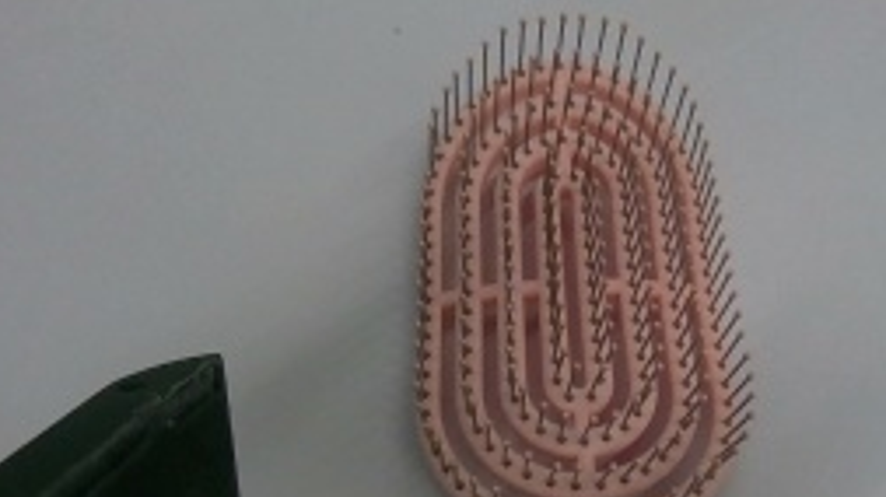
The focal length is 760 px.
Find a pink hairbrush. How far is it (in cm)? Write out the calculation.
Position in the image: (583, 393)
Edge pixels: (418, 385), (747, 385)
Size in the image = 747 − 418 = 329 px
Real size ≈ 7.7 cm
Depth = focal length × real size ÷ size in the image = 760 × 7.7 ÷ 329 = 17.8 cm
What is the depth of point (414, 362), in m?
0.180
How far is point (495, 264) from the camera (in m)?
0.181
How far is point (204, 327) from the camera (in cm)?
18.4
